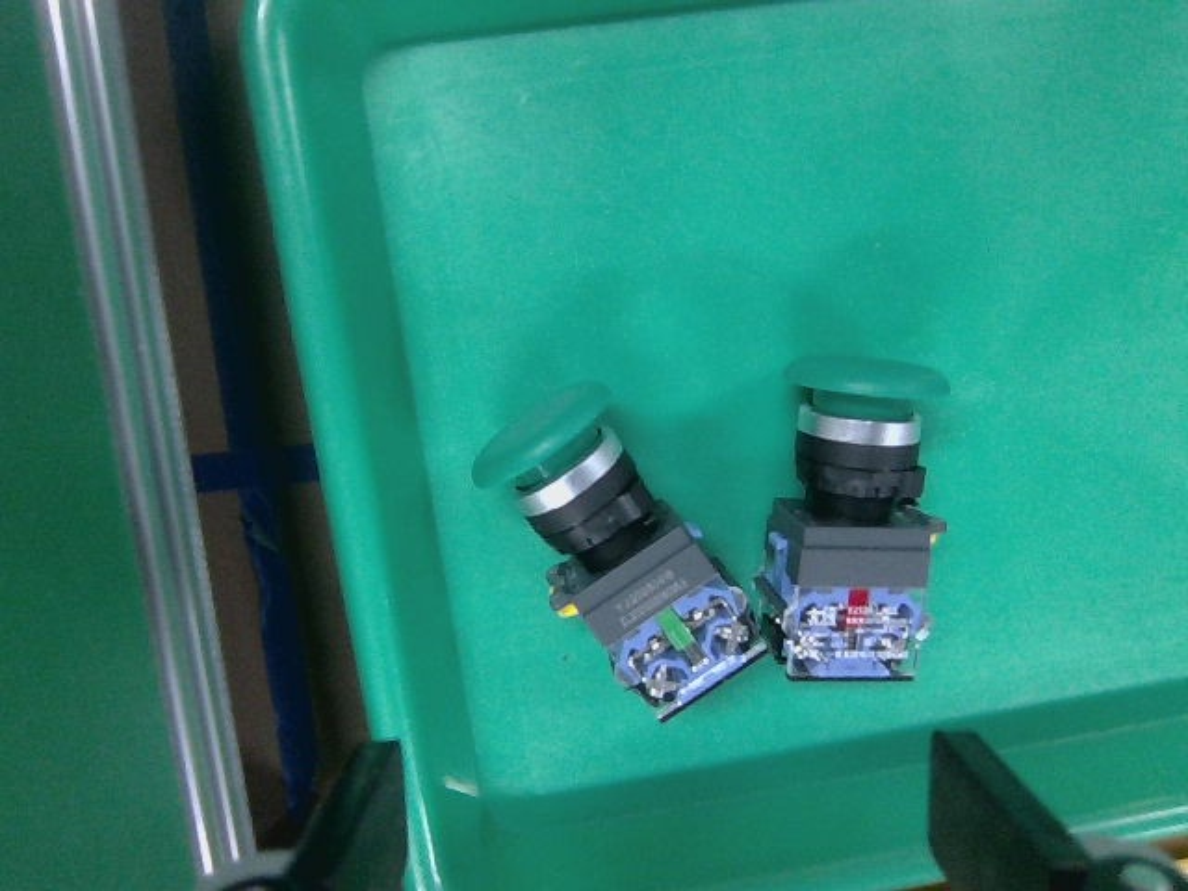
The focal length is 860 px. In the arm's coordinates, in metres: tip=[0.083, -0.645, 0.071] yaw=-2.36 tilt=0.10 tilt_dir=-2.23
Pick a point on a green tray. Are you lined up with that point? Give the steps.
Green tray: at (658, 199)
Where the gripper would land: (628, 666)
Error right in the image: about 0.013 m
Error up in the image: about 0.114 m
Image right, in the arm's axes = (cos(yaw), sin(yaw)) = (cos(-2.36), sin(-2.36)) = (-0.710, -0.704)
Image up, in the arm's axes = (-sin(yaw), cos(yaw)) = (0.704, -0.710)
Move = error right * image right + error up * image up = 0.013 * (-0.710, -0.704) + 0.114 * (0.704, -0.710) = (0.071, -0.090) m
Goal = tip + move = (0.083, -0.645) + (0.071, -0.090) = (0.154, -0.735) m
Distance to move = sqrt(0.071^2 + (-0.090)^2) = 0.115 m
Lined up (within 0.02 m)? 0.115 >= 0.02, so no
